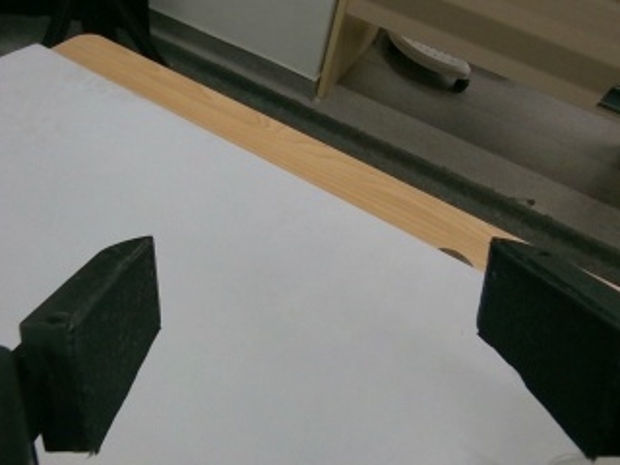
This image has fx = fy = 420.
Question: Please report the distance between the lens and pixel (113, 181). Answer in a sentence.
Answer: From the viewpoint of this photo, pixel (113, 181) is 37.9 cm away.

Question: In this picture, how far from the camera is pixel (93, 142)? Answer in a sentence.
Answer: The distance from the camera to pixel (93, 142) is 40.3 cm.

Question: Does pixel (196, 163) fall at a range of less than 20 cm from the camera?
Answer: no

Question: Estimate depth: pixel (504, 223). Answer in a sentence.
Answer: The range from the camera to pixel (504, 223) is 135.5 cm.

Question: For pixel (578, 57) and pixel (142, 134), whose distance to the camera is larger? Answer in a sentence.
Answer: Out of pixel (578, 57) and pixel (142, 134), the one further from the camera is pixel (578, 57).

